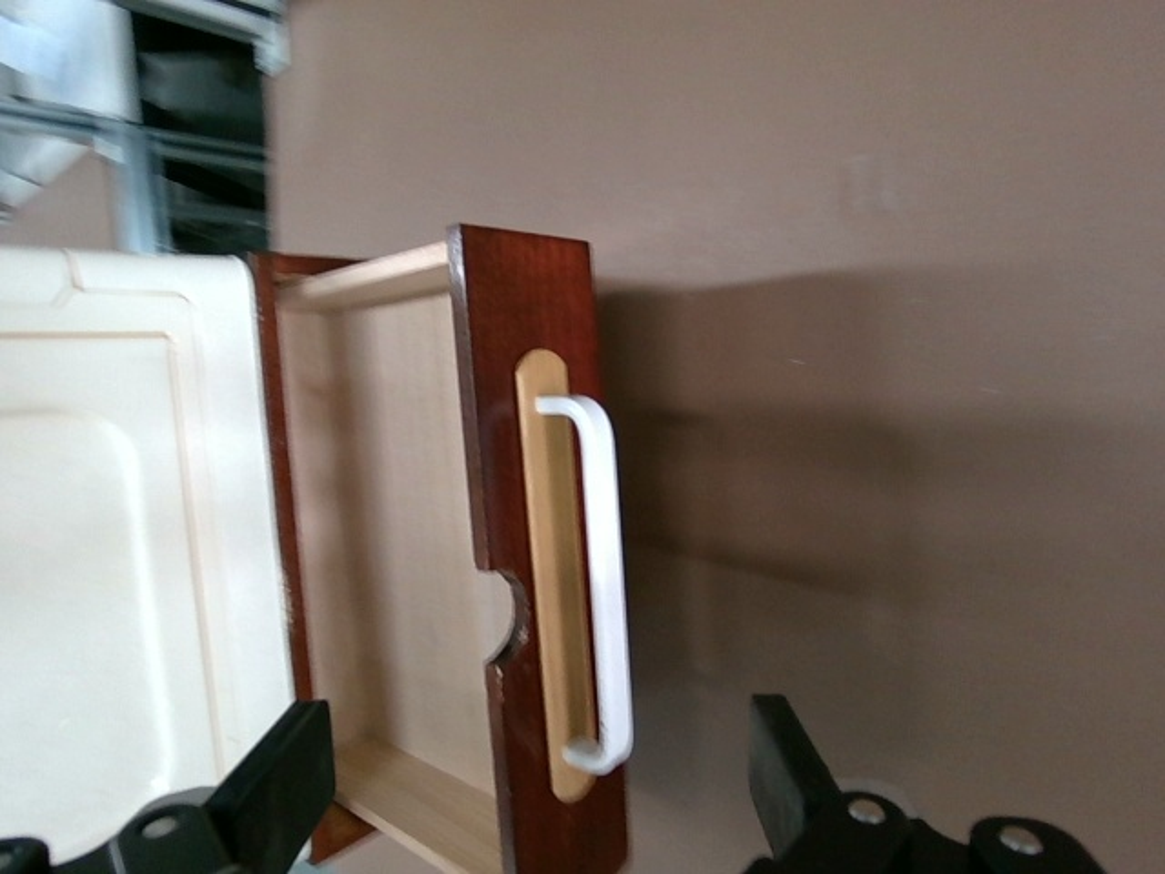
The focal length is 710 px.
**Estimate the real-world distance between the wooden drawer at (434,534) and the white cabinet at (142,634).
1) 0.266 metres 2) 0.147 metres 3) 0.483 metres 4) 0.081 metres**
2

